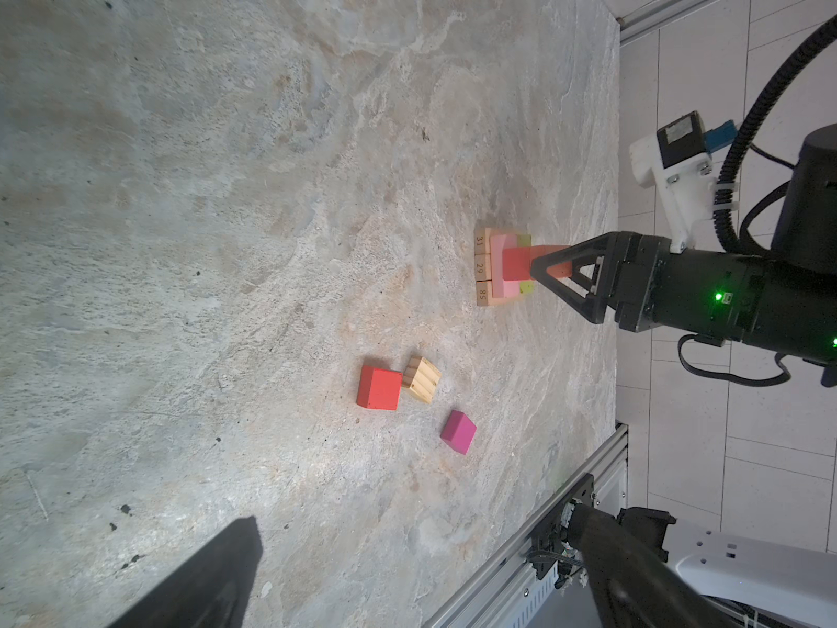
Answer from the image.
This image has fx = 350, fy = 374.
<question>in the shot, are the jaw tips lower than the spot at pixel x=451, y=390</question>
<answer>Yes.</answer>
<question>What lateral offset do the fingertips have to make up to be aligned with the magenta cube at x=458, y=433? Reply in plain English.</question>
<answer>4.0 cm right to line up with the magenta cube at x=458, y=433.</answer>
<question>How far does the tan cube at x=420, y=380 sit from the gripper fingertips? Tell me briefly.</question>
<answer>Something like 21.1 cm.</answer>
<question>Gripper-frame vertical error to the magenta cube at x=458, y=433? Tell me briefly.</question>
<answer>It's 15.2 cm down.</answer>
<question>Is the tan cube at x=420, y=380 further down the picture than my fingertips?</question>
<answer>No.</answer>
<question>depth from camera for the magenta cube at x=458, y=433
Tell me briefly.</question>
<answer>Roughly 35.0 cm.</answer>
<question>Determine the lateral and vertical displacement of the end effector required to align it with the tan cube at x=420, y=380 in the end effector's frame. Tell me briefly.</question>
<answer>You'd move 0.2 cm right and 8.3 cm down.</answer>
